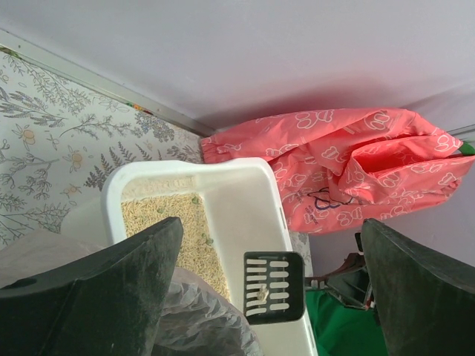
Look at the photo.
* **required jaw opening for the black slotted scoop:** 3.6 inches
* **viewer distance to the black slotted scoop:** 18.8 inches
